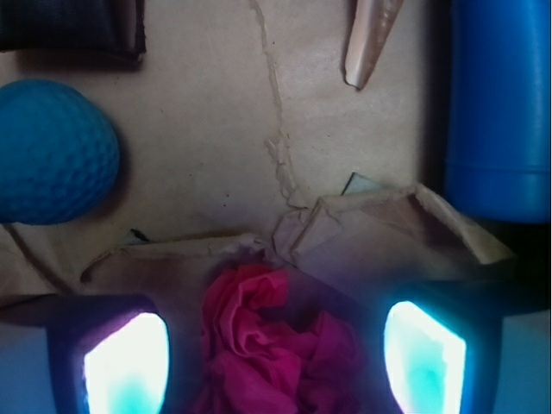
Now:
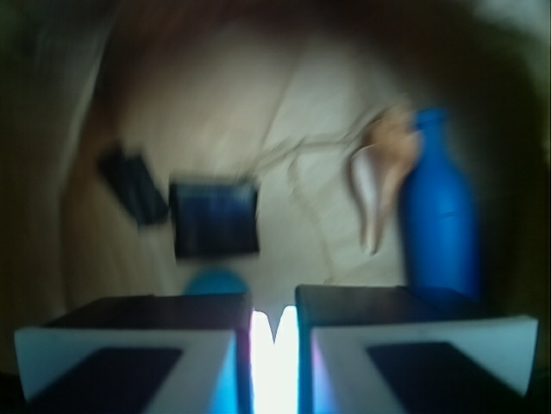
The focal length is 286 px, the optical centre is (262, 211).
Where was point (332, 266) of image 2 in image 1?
[286, 113]
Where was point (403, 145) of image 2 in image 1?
out of view
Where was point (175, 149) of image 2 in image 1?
out of view
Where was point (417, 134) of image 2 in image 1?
out of view
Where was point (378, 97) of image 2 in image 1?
out of view
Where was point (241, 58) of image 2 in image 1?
out of view
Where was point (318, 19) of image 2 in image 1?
out of view
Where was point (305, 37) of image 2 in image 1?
out of view
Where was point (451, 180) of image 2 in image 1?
out of view
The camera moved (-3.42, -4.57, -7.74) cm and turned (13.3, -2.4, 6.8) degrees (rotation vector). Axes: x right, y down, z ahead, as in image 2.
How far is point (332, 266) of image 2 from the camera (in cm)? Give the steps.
In image 1: (286, 113)
Lens distortion: small
With the camera's turn undone = (286, 113) rotated by (-13.3, 2.4, -6.8) degrees = (289, 180)
Disparity in y = 180 − 266 = -86 px
Pixels from centre = 180 − 211 = -31 px
Depth = (focal length × move down − pixels from centre × move ahead) ÷ disparity = (286 × (-4.57) − (-31) × (-7.74)) ÷ (-86) = (-1307.02 − 239.94) ÷ (-86) = -1546.96 ÷ (-86) = 18.0 cm
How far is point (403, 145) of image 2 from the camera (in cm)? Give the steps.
In image 1: out of view, so can't triangulate
Estimated depth ≈ 14.3 cm
